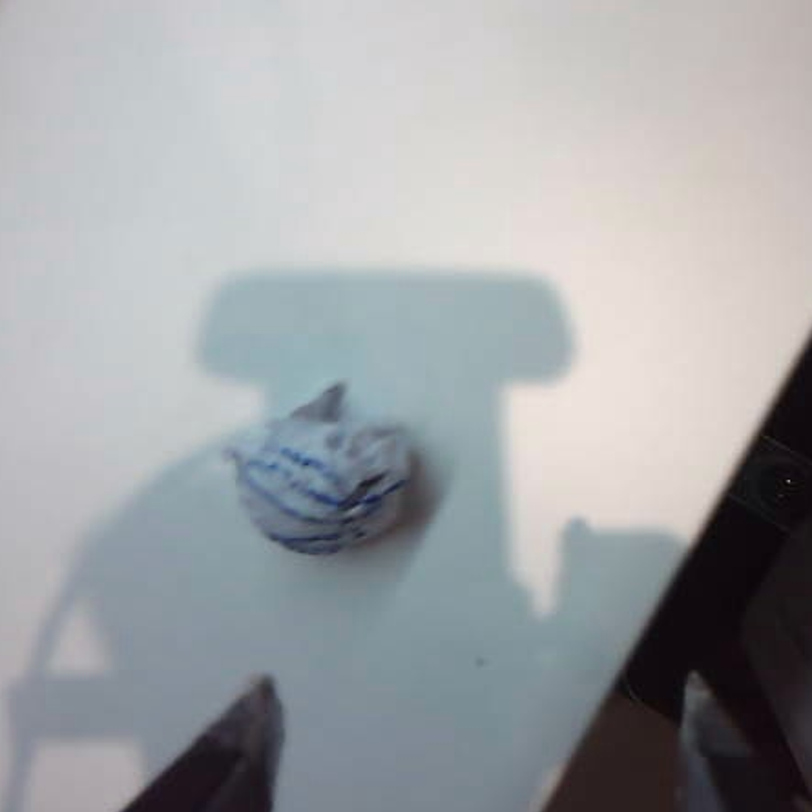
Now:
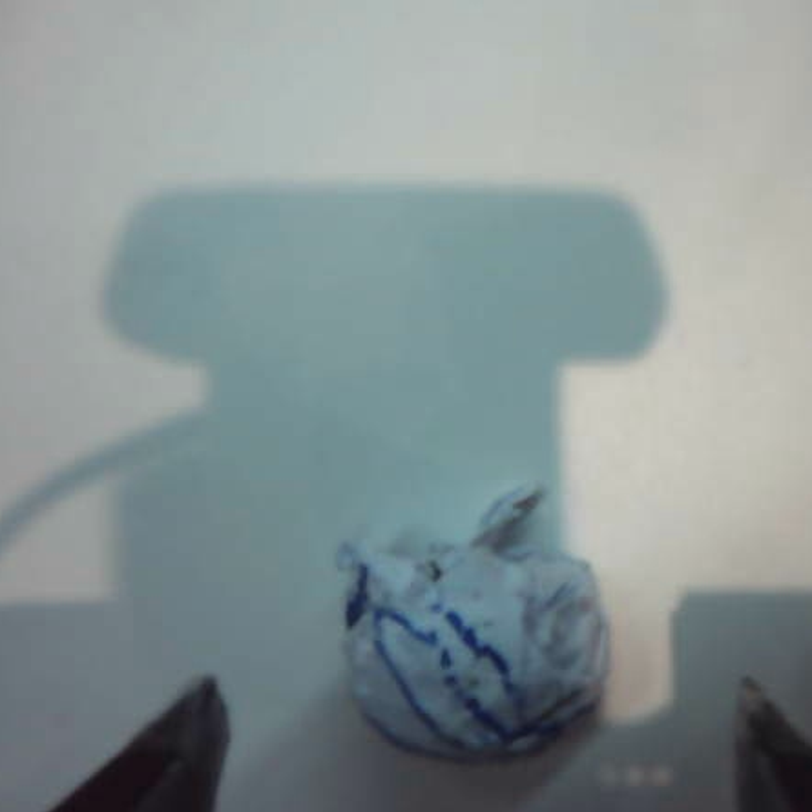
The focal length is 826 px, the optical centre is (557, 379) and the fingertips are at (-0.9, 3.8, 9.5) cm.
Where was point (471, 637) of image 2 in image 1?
[298, 457]
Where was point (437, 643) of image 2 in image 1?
[279, 467]
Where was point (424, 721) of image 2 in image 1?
[289, 514]
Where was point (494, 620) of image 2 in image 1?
[308, 444]
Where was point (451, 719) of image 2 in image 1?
[303, 506]
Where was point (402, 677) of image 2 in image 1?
[267, 494]
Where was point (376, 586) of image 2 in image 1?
[244, 456]
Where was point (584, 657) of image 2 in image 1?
[381, 458]
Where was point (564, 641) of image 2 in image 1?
[362, 451]
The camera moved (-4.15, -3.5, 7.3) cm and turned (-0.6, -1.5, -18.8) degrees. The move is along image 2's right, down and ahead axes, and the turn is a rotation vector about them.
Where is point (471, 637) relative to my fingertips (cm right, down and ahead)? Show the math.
In image 1: (298, 457)
Lens distortion: small
Without the rotation = (298, 457) rotated by (0.6, 1.5, 18.8) degrees = (312, 364)
Parallax in y = 364 − 637 = -273 px
Pixels from centre = 364 − 379 = -15 px
Depth = (focal length × move down − pixels from centre × move ahead) / parallax = (826 × (-3.5) − (-15) × 7.3) / (-273) = (-2891 − (-109.5)) / (-273) = -2781.5 / (-273) = 10.2 cm
Right of the camera = (x − centre x) × depth / focal length = (471 − 557) × 10.2 / 826 = -1.1 cm
Down from the camera = (y − centre y) × depth / focal length = (637 − 379) × 10.2 / 826 = 3.2 cm
Offset = (right, down, depth) − fingertips = (-1.1, 3.2, 10.2) − (-0.9, 3.8, 9.5) = (-0.2, -0.6, 0.7) cm
Would closing now pinch that exact spot? maybe
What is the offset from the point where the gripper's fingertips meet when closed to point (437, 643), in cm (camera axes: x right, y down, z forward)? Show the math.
In image 1: (279, 467)
Lens distortion: small
Without the rotation = (279, 467) rotated by (0.6, 1.5, 18.8) degrees = (291, 368)
Parallax in y = 368 − 643 = -275 px
Pixels from centre = 368 − 379 = -11 px
Depth = (focal length × move down − pixels from centre × move ahead) / parallax = (826 × (-3.5) − (-11) × 7.3) / (-275) = (-2891 − (-80.3)) / (-275) = -2810.7 / (-275) = 10.2 cm
Right of the camera = (x − centre x) × depth / focal length = (437 − 557) × 10.2 / 826 = -1.5 cm
Down from the camera = (y − centre y) × depth / focal length = (643 − 379) × 10.2 / 826 = 3.3 cm
Offset = (right, down, depth) − fingertips = (-1.5, 3.3, 10.2) − (-0.9, 3.8, 9.5) = (-0.6, -0.5, 0.7) cm
Would closing now pinch that exact spot? maybe
